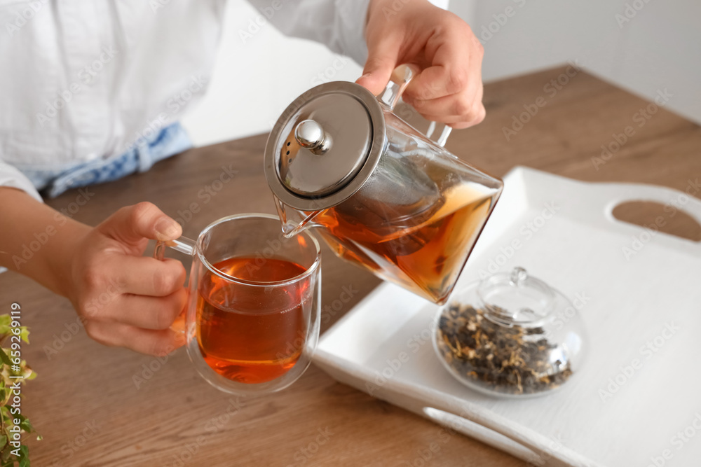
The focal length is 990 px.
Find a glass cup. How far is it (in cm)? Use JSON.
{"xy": [250, 303], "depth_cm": 58.6}
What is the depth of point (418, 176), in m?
0.616
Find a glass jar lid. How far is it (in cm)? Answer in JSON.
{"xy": [515, 297], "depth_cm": 76.7}
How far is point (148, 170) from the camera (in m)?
1.016
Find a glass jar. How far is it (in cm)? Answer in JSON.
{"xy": [510, 336], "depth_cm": 74.1}
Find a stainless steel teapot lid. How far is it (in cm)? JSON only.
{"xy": [324, 145], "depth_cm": 56.5}
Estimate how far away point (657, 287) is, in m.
0.903
